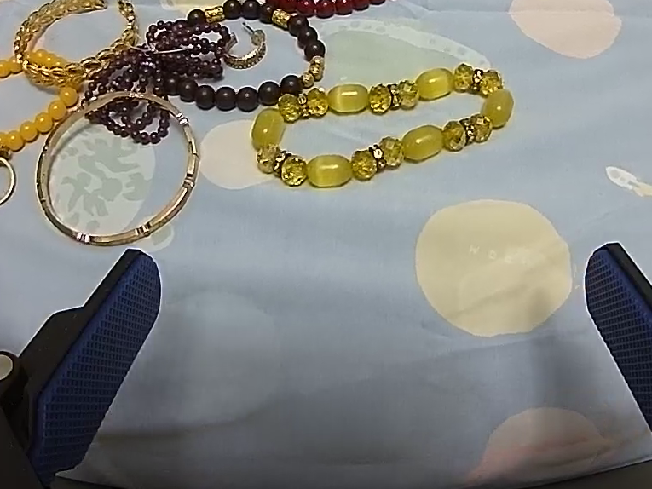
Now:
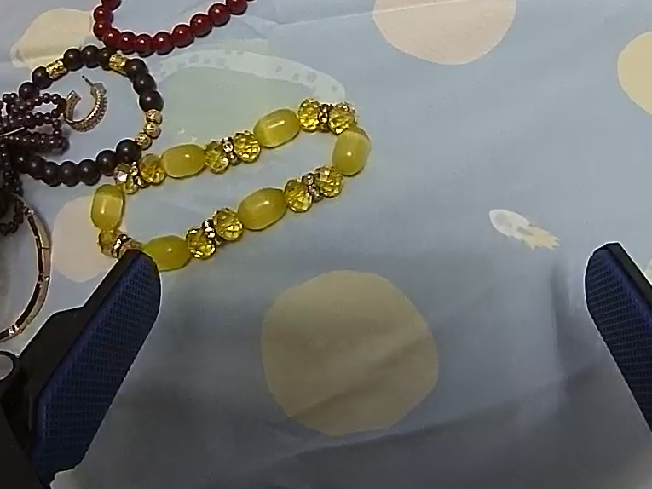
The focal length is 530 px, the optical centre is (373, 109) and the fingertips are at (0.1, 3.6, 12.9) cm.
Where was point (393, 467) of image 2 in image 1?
[534, 368]
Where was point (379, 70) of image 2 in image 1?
[518, 52]
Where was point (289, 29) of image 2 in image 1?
[438, 14]
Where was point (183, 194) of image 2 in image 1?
[344, 127]
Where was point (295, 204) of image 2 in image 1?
[451, 142]
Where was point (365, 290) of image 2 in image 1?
[512, 214]
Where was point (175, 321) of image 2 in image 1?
[332, 228]
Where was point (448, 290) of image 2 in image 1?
[579, 220]
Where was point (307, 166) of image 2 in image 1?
[463, 114]
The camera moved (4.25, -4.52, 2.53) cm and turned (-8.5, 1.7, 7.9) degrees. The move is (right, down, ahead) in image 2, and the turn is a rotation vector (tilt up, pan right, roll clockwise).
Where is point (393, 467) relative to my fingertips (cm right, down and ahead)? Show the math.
In image 1: (534, 368)
Lens distortion: too large to triangulate
Depth by eye ≈ 11.1 cm
Right of the camera ≈ 0.5 cm
Down from the camera ≈ 9.0 cm
Offset = (right, down, depth) - fingertips = (0.5, 9.0, 11.1) - (0.1, 3.6, 12.9) = (0.4, 5.4, -1.8) cm
Would closing now pinch that exact spot? no
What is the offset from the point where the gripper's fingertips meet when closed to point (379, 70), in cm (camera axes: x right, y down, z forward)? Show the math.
In image 1: (518, 52)
Lens distortion: small
Without the rotation = (518, 52) rotated by (8.5, -1.7, -7.9) degrees = (490, -47)
Disparity in y = -47 - 70 = -117 px
Pixels from centre = -47 - 109 = -156 px
Depth = (focal length * move down - pixels from centre * move ahead) / disparity = (530 * (-4.52) - (-156) * 2.53) / (-117) = (-2395.6 - (-394.68)) / (-117) = -2000.92 / (-117) = 17.1 cm
Right of the camera = (x - centre x) * depth / focal length = (379 - 373) * 17.1 / 530 = 0.2 cm
Down from the camera = (y - centre y) * depth / focal length = (70 - 109) * 17.1 / 530 = -1.3 cm
Offset = (right, down, depth) - fingertips = (0.2, -1.3, 17.1) - (0.1, 3.6, 12.9) = (0.1, -4.9, 4.2) cm
Would closing now pinch that exact spot? no
